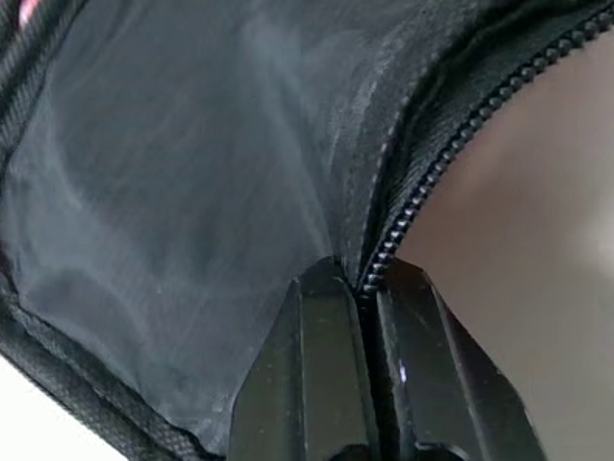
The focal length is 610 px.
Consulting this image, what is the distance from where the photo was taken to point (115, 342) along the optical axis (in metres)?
0.128

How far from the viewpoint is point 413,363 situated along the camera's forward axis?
6.9 centimetres

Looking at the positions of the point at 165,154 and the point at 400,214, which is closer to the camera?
the point at 400,214

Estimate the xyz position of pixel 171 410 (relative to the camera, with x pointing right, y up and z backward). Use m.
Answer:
(-0.026, -0.035, -0.119)

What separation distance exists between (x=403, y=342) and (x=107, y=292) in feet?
0.260

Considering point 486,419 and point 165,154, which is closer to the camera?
point 486,419

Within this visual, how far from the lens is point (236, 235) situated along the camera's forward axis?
11.9cm

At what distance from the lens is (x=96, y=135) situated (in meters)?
0.135

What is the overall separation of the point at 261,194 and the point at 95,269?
1.67 inches

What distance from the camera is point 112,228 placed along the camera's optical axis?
13.0 cm

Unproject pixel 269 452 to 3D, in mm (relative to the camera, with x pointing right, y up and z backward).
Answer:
(-4, -22, -60)

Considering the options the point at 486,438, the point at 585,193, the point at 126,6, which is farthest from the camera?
the point at 126,6

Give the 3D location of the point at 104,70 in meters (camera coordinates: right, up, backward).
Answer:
(-0.047, 0.037, -0.139)

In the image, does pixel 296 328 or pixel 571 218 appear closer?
pixel 296 328

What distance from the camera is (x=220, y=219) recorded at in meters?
0.121

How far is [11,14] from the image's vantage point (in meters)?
0.149

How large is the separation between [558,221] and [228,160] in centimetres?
6.3

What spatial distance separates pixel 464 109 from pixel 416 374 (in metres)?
0.033

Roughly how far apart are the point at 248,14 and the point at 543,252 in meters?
0.076

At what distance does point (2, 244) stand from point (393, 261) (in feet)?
0.348

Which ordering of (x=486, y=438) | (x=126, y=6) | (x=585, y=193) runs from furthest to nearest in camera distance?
(x=126, y=6)
(x=585, y=193)
(x=486, y=438)

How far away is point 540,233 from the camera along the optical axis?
0.107m

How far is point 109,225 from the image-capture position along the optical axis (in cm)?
13.0
